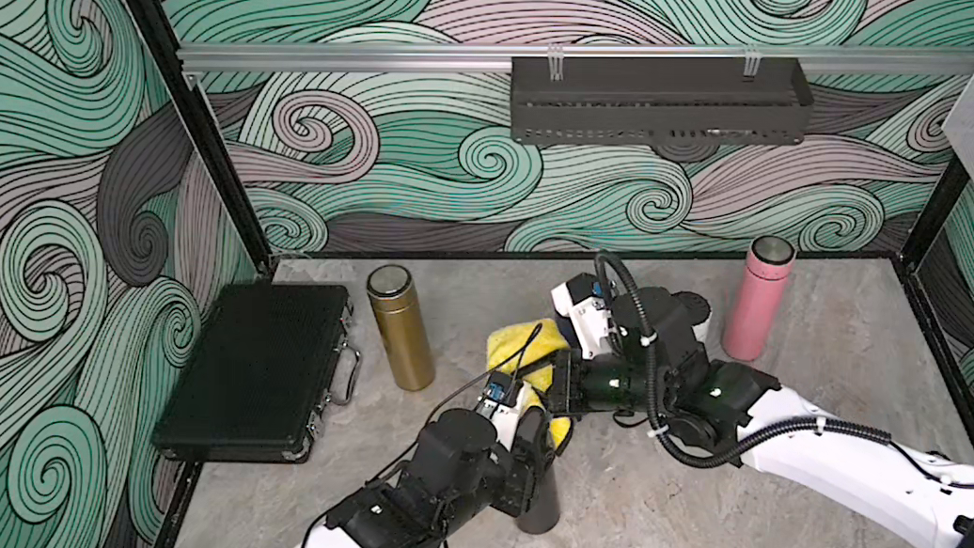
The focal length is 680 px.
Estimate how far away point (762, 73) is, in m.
0.96
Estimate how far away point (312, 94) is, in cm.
103.3
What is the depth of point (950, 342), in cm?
116.8
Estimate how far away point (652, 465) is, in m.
0.98
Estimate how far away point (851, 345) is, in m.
1.11
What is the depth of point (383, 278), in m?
0.91
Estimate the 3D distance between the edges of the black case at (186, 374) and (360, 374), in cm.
24.6
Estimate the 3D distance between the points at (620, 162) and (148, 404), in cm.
79.3
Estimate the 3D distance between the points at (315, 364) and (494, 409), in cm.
43.6
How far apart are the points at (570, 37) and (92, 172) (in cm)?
64.2
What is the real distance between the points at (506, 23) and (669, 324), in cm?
58.3
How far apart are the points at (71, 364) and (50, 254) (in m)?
0.13
